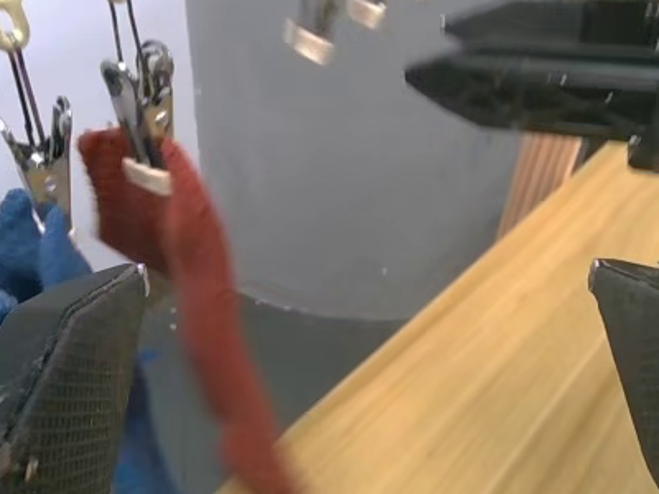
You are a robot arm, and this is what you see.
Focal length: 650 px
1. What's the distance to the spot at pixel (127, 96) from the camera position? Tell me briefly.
Along the camera's viewing axis, the spot at pixel (127, 96) is 19.3 centimetres out.
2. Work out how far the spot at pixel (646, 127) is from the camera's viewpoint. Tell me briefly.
Seen from the camera, the spot at pixel (646, 127) lies at a depth of 17.8 centimetres.
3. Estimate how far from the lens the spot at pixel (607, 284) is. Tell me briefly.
The spot at pixel (607, 284) appears at a camera distance of 10.5 centimetres.
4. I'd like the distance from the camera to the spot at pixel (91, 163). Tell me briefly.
The spot at pixel (91, 163) lies at roughly 21.6 centimetres from the camera.
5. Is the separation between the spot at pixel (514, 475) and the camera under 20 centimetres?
No
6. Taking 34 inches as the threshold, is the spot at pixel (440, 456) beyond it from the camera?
No
